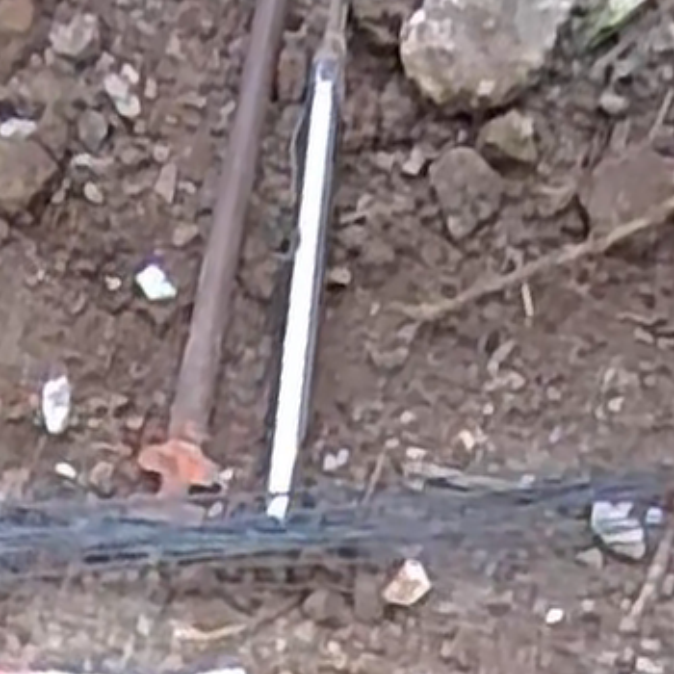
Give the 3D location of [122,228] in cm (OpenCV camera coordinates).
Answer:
(-14.2, -7.2, 99.6)

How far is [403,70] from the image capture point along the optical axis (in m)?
1.034

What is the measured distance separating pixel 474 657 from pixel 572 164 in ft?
1.127

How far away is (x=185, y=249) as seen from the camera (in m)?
1.000

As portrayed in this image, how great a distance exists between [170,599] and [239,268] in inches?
9.01

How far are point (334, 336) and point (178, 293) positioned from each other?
10.6cm

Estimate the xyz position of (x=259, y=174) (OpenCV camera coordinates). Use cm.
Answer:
(-5.3, -11.0, 101.7)

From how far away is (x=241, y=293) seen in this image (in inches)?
39.38

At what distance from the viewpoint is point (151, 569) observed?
0.891 meters

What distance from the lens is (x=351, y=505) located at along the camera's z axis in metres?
0.930

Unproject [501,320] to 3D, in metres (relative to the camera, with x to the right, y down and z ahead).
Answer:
(0.110, -0.011, 1.010)

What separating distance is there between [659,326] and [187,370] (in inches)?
12.51

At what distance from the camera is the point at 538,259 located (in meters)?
1.008

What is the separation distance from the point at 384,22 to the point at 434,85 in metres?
0.068

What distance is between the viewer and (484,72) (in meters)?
1.006

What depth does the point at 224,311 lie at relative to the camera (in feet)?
3.237

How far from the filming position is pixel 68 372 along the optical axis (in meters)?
0.957

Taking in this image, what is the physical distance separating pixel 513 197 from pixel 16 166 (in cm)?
32.9
